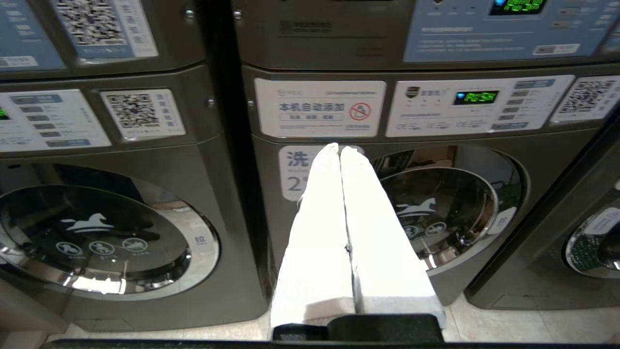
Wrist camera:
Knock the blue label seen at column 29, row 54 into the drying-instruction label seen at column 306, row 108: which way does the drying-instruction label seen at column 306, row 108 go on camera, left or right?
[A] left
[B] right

B

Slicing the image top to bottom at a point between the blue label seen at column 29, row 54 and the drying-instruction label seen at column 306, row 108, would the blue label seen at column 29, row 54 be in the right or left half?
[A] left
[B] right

A

